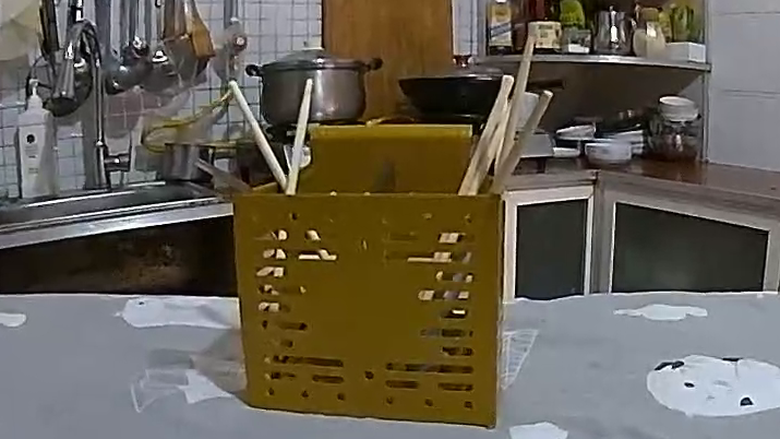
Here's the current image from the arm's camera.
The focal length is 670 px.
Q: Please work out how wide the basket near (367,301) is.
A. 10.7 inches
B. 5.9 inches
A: B
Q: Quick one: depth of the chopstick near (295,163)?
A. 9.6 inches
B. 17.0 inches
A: B
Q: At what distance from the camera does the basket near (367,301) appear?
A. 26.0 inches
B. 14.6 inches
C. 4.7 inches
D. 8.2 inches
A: B
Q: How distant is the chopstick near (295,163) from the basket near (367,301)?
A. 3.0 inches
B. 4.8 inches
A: B
